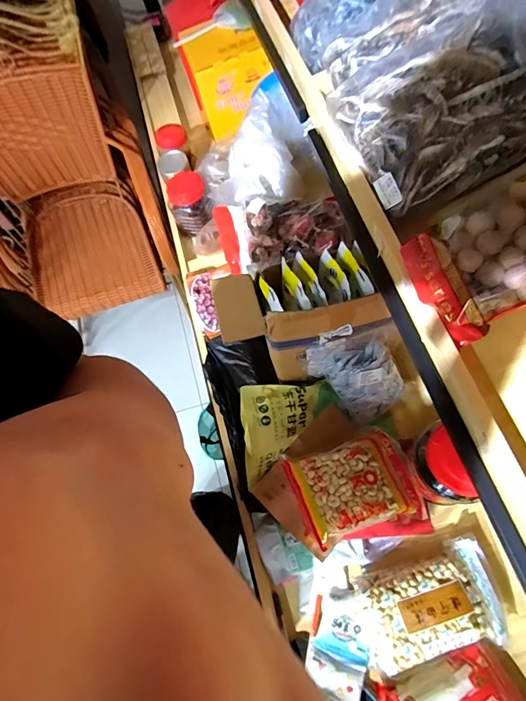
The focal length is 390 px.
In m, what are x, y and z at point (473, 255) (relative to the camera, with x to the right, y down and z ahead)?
(0.230, -0.103, 0.426)

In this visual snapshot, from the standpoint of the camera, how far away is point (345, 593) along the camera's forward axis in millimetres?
686

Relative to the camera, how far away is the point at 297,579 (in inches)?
28.05

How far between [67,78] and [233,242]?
0.614 meters

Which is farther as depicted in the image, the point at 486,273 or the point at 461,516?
the point at 461,516

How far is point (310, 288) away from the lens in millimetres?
712

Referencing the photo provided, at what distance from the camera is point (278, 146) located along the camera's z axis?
845 millimetres

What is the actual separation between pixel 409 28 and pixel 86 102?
0.883 metres

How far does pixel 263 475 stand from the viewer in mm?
743

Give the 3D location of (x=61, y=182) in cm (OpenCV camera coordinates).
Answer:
(-63.5, -52.7, 124.9)

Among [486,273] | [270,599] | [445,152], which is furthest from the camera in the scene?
[270,599]

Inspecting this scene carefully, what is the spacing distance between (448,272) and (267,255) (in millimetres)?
461

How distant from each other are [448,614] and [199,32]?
52.28 inches

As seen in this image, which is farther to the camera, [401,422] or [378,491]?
[401,422]

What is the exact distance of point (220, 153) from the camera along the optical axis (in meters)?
0.999

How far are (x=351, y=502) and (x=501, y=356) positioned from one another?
314 mm

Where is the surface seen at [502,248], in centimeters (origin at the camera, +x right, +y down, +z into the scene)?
(26.0, -11.0, 42.3)

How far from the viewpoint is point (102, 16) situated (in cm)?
143.3

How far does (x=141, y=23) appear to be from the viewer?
4.551 feet

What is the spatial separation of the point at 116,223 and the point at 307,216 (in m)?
0.812

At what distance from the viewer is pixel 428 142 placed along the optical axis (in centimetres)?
48.7

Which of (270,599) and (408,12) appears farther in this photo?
(270,599)

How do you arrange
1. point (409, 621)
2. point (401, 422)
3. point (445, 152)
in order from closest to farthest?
1. point (445, 152)
2. point (409, 621)
3. point (401, 422)
